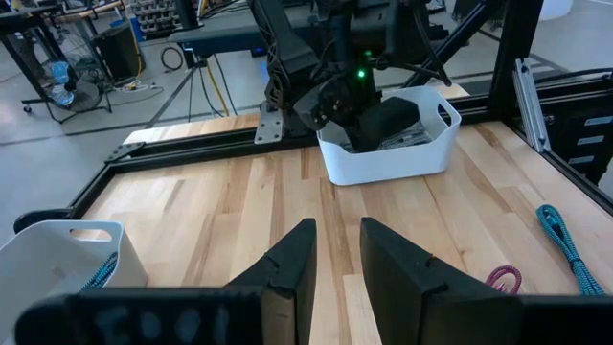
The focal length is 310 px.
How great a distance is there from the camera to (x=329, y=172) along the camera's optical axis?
472 millimetres

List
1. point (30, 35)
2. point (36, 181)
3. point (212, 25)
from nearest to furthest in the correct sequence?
point (212, 25), point (36, 181), point (30, 35)

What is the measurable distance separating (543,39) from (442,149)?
395.6 centimetres

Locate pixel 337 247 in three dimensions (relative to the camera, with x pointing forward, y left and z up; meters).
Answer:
(0.383, -0.035, -0.089)

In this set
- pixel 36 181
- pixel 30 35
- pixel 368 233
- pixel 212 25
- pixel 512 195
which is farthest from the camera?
pixel 30 35

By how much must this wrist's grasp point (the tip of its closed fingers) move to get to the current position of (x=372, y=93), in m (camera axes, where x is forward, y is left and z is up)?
(0.290, -0.071, 0.124)

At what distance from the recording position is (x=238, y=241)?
0.414 m

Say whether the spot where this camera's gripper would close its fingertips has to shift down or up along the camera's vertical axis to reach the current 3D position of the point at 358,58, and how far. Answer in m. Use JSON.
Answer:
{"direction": "up", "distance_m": 0.160}

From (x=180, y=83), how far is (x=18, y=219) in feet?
11.526

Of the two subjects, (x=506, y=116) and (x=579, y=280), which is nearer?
(x=579, y=280)

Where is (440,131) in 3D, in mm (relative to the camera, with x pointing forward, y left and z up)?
(498, -211, 70)

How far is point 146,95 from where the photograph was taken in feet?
11.359

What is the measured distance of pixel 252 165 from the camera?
1.835 ft

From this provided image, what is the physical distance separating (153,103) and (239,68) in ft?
3.390

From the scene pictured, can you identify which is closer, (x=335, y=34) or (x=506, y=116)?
(x=335, y=34)

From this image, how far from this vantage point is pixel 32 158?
2576 millimetres

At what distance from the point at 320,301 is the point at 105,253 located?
26.9cm

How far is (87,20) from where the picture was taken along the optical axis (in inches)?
140.68

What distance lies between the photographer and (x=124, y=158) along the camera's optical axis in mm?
609

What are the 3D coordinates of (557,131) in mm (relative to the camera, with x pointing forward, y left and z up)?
(576, -467, 81)

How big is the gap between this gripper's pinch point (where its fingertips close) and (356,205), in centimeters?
33.4

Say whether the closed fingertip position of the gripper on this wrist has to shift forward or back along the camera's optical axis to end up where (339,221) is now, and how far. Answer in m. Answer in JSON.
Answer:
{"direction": "forward", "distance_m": 0.309}

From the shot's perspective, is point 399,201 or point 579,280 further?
point 399,201

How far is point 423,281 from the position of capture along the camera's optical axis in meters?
0.062

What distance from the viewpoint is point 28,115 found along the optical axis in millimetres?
3439

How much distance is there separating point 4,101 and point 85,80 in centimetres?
154.4

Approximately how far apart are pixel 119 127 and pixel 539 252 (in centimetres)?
325.0
